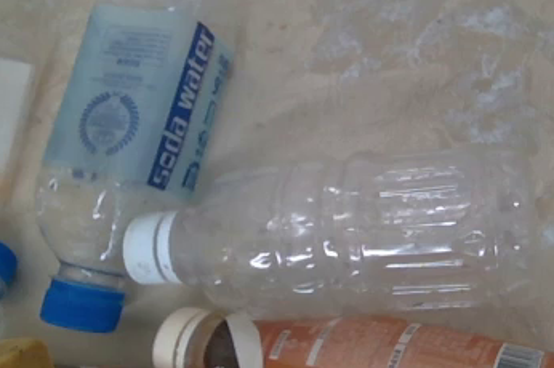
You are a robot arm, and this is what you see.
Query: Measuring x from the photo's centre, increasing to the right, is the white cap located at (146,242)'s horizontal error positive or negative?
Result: negative
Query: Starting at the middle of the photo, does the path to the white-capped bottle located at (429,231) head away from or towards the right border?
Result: towards
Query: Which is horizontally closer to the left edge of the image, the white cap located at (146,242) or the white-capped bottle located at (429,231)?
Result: the white cap
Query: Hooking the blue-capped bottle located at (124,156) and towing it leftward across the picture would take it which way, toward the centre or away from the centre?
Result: away from the centre
